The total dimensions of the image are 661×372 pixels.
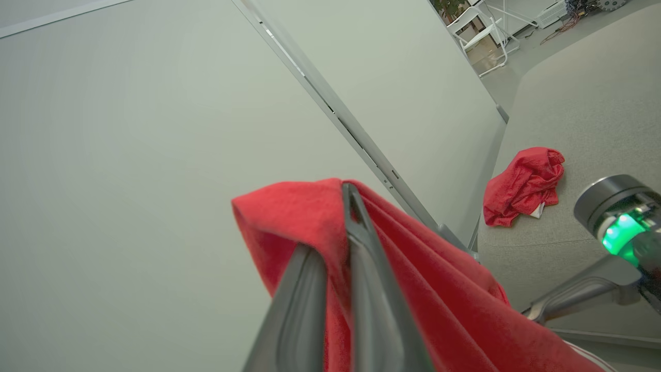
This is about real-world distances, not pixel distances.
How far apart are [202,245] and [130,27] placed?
474 millimetres

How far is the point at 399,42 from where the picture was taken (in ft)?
3.33

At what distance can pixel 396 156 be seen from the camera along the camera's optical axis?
2.781 feet

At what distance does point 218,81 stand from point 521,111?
931mm

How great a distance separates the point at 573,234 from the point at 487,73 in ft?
10.98

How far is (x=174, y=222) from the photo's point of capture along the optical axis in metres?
0.46

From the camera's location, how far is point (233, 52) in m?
0.61

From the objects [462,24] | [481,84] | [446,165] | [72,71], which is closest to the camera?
[72,71]

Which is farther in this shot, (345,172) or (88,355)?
(345,172)

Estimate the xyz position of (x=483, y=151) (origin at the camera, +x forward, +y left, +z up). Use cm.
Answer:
(116.0, -71.6, 12.7)

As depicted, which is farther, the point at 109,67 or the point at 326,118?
the point at 326,118

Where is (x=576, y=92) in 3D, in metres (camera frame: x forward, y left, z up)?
(0.662, -0.681, 0.241)

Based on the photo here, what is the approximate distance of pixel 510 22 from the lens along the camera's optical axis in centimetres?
313.5

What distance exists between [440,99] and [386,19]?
400 mm

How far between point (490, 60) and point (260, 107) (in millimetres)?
3674

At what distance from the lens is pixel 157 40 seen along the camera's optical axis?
518 millimetres

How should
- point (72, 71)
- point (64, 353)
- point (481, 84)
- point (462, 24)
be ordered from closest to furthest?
point (64, 353) → point (72, 71) → point (481, 84) → point (462, 24)

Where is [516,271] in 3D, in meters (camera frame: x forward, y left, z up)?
(0.488, -0.371, -0.185)

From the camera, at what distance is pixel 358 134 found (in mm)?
787

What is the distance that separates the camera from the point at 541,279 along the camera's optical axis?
1.488 ft

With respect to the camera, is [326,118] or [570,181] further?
[326,118]

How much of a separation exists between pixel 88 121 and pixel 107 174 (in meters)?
0.10

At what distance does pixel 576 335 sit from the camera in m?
0.47
